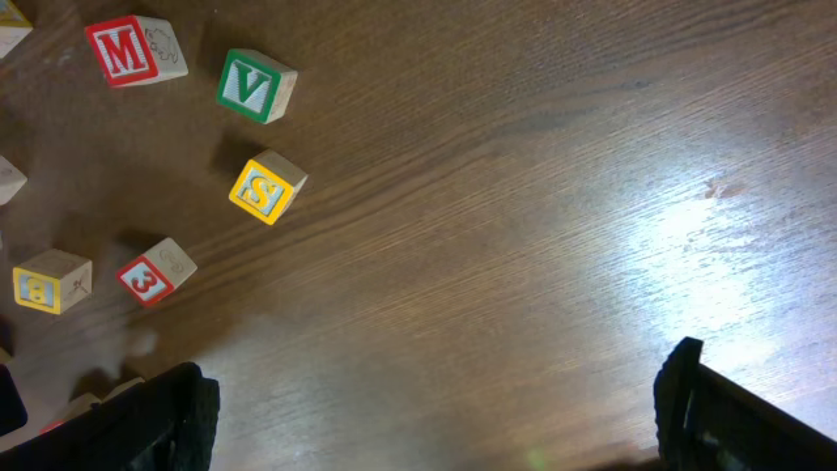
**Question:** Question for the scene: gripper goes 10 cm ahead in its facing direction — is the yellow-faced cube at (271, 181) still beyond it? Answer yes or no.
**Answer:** Yes

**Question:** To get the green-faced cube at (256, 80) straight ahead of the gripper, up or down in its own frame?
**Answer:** Move up.

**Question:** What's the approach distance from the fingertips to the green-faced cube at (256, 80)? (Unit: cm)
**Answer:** 16.7 cm in the pointing direction.

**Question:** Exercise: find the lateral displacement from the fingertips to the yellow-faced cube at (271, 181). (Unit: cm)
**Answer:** Just about 8.5 cm left.

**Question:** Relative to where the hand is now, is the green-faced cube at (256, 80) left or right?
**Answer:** That's left.

